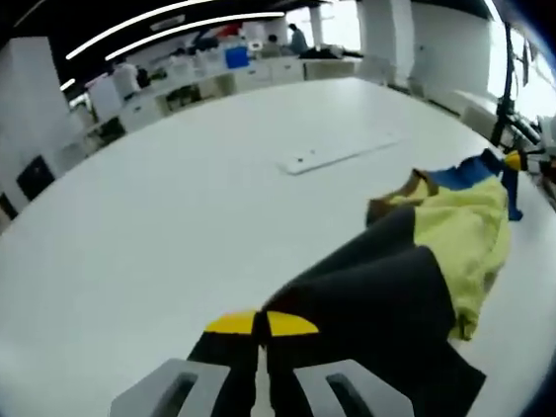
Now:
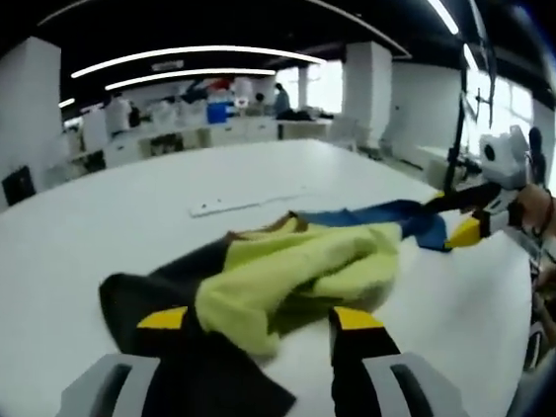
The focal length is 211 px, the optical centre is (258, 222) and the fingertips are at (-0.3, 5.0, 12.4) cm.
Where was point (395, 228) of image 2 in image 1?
[502, 189]
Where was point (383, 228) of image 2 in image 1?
[498, 189]
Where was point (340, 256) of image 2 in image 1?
[492, 223]
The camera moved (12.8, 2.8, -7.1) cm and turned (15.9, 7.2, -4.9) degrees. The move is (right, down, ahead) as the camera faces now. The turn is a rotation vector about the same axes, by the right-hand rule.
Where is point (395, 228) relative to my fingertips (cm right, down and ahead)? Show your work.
Same point in image 1: (502, 189)
Lens distortion: too large to triangulate
Depth ≈ 26.7 cm
Right of the camera ≈ 20.5 cm
Down from the camera ≈ 1.0 cm
From the fingertips = (right, down, depth) - fingertips = (20.5, 1.0, 26.7) - (-0.3, 5.0, 12.4) = (20.8, -4.0, 14.3) cm
Would closing now pinch that exact spot? no
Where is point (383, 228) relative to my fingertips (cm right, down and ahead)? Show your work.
Same point in image 1: (498, 189)
Lens distortion: too large to triangulate
Depth ≈ 24.9 cm
Right of the camera ≈ 16.9 cm
Down from the camera ≈ 0.9 cm
From the fingertips = (right, down, depth) - fingertips = (16.9, 0.9, 24.9) - (-0.3, 5.0, 12.4) = (17.2, -4.1, 12.5) cm
Would closing now pinch that exact spot? no
